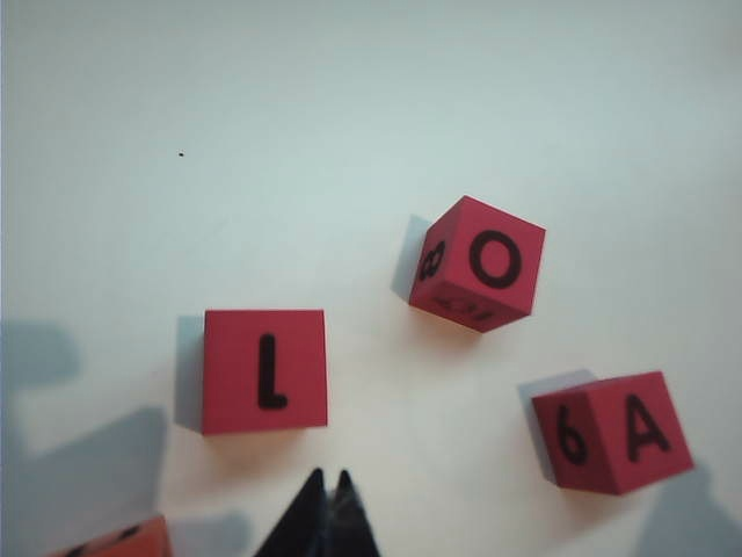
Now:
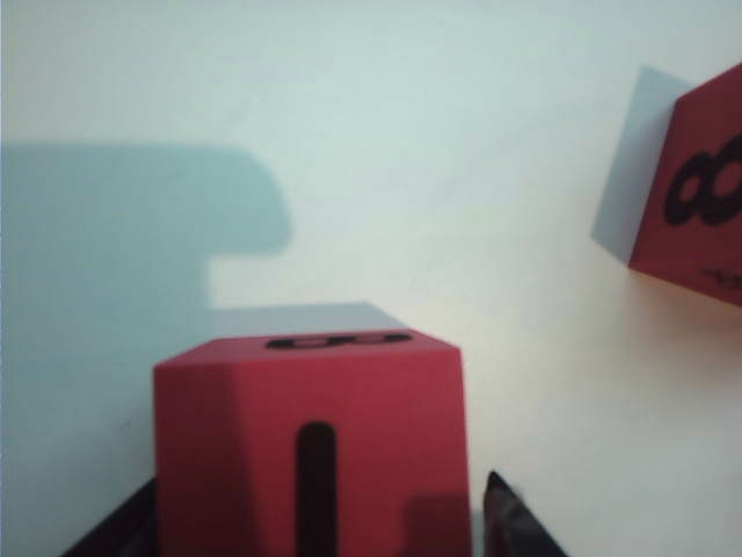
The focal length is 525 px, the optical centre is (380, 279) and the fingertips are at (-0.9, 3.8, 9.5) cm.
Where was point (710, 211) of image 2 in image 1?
[430, 272]
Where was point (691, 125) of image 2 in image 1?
[429, 240]
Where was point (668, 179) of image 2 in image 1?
[421, 263]
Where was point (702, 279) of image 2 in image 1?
[436, 305]
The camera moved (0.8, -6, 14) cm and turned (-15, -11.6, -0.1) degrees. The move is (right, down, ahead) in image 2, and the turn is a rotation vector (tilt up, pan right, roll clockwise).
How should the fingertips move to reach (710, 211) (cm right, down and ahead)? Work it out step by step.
Match in image 1: (430, 272)
Lens distortion: small
Corrected for the turn = (430, 272) rotated by (15, 11.6, 0.1) degrees = (546, 127)
Shift in x = 546 − 710 = -164 px
Pixels from centre = 546 − 380 = 166 px
Depth = (focal length × move right − pixels from centre × move ahead) / shift = (525 × 0.8 − 166 × 14) / (-164) = (420 − 2324) / (-164) = -1904 / (-164) = 11.6 cm
Right of the camera = (x − centre x) × depth / focal length = (710 − 380) × 11.6 / 525 = 7.3 cm
Down from the camera = (y − centre y) × depth / focal length = (211 − 279) × 11.6 / 525 = -1.5 cm
Offset = (right, down, depth) − fingertips = (7.3, -1.5, 11.6) − (-0.9, 3.8, 9.5) = (8.2, -5.3, 2.1) cm
Between the fingers? no
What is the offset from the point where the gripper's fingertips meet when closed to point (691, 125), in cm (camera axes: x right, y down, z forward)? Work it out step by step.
Match in image 1: (429, 240)
Lens distortion: small
Corrected for the turn = (429, 240) rotated by (15, 11.6, 0.1) degrees = (547, 91)
Shift in x = 547 − 691 = -144 px
Pixels from centre = 547 − 380 = 167 px
Depth = (focal length × move right − pixels from centre × move ahead) / shift = (525 × 0.8 − 167 × 14) / (-144) = (420 − 2338) / (-144) = -1918 / (-144) = 13.3 cm
Right of the camera = (x − centre x) × depth / focal length = (691 − 380) × 13.3 / 525 = 7.9 cm
Down from the camera = (y − centre y) × depth / focal length = (125 − 279) × 13.3 / 525 = -3.9 cm
Offset = (right, down, depth) − fingertips = (7.9, -3.9, 13.3) − (-0.9, 3.8, 9.5) = (8.8, -7.7, 3.8) cm
Between the fingers? no
